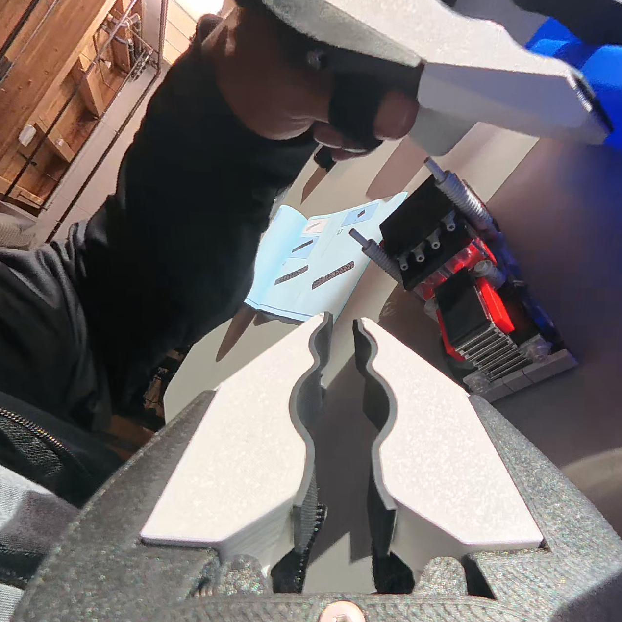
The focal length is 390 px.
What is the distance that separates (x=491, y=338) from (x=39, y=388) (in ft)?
1.040

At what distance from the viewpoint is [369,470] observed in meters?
0.185

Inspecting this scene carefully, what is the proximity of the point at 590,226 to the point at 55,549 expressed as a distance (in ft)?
0.655

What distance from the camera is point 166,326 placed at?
352 mm

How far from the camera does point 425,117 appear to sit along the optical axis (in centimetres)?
16.5

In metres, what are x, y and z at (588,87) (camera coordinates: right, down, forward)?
(0.088, -0.070, 0.127)

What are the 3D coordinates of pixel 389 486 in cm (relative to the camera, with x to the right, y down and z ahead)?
(1.5, 3.3, 6.9)

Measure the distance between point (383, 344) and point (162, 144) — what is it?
8.27 inches

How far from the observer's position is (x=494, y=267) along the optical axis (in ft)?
0.473

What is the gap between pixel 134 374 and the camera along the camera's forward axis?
369mm

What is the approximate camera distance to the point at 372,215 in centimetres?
35.5

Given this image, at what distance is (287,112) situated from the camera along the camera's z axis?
203 mm

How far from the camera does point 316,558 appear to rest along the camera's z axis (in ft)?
0.597

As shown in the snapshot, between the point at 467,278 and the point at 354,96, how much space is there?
3.13 inches

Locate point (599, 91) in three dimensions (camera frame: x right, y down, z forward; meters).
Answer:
(0.092, -0.069, 0.127)

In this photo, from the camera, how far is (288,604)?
0.049 metres
